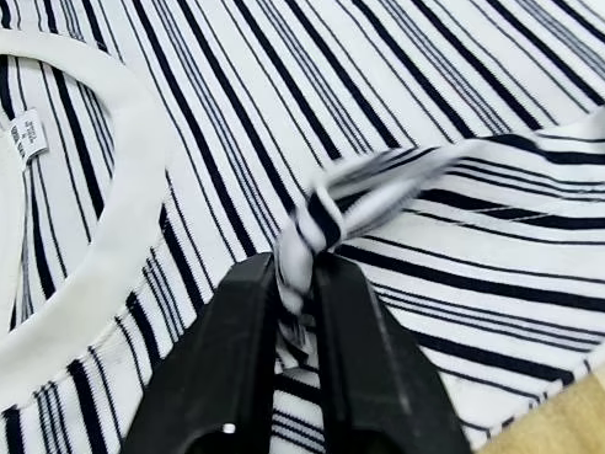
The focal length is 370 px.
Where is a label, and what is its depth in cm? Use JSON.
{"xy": [30, 142], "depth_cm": 13.9}
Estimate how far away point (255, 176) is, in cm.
11.8
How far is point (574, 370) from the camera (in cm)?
8.3
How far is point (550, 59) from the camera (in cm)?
11.4
